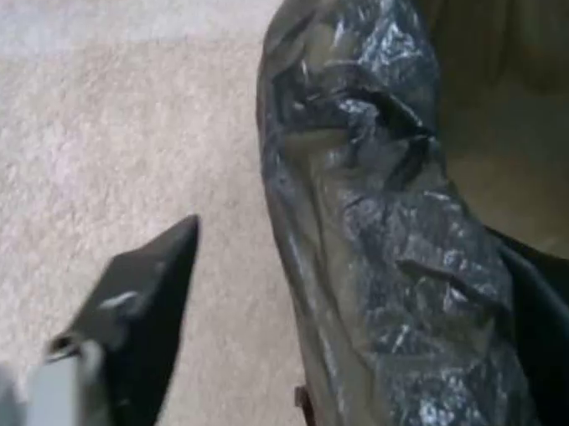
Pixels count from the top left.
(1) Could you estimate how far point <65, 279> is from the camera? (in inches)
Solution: ~12.1 inches
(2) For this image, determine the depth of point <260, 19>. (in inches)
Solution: ~16.0 inches
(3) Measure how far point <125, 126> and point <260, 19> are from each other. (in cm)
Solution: ~15.1 centimeters
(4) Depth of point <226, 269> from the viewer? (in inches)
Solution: ~12.4 inches
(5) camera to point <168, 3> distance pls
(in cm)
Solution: ~40.5 centimeters
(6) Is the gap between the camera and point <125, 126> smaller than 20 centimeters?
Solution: no
